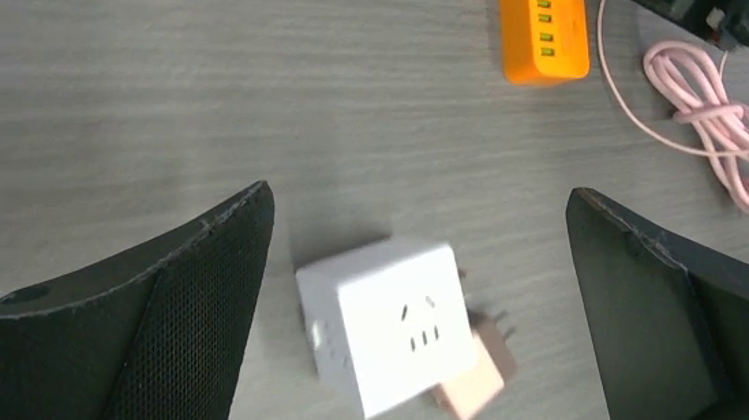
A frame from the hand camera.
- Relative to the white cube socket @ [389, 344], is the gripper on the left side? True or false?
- False.
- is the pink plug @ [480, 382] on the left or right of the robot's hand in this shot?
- Right.
